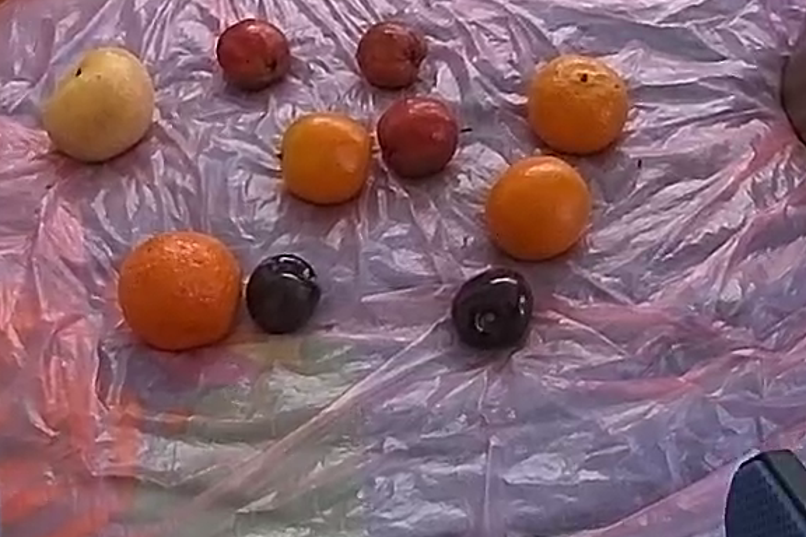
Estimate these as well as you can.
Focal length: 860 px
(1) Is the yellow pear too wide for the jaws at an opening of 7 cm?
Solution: nope
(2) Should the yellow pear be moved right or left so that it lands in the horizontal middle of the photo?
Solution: right
